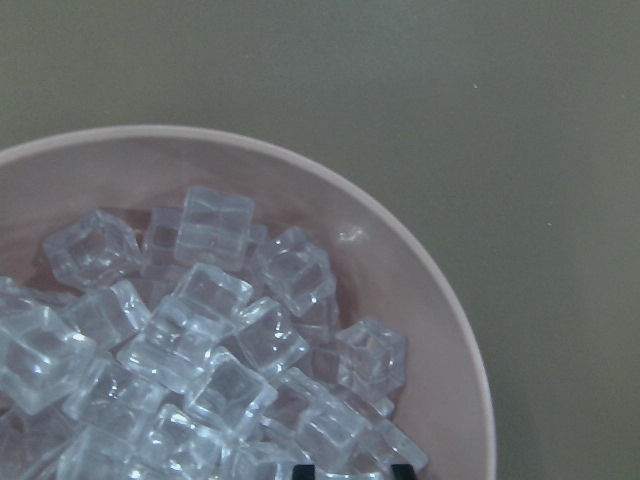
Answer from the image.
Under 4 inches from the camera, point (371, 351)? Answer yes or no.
No

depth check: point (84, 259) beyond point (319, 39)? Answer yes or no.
No

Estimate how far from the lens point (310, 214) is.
6.6 inches

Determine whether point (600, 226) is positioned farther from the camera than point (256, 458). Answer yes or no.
Yes

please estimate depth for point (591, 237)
11.4 inches

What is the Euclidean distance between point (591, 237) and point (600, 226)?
0.4 inches

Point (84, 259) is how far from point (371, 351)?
4.4 inches

